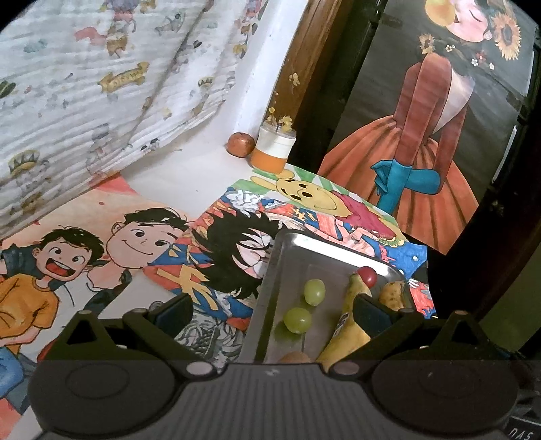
Prompt: What's the distance to the green grape seen at 297,320 from the camera position?
(A) 55 mm (B) 211 mm (C) 135 mm (D) 86 mm
Response: B

Prompt: width check, the green grape seen at 297,320 vs 15 mm: is it wider
(A) Yes (B) No
Response: A

Prompt: Please report the distance between the lens and the metal tray seen at 301,257.
(A) 189 mm (B) 325 mm
Response: B

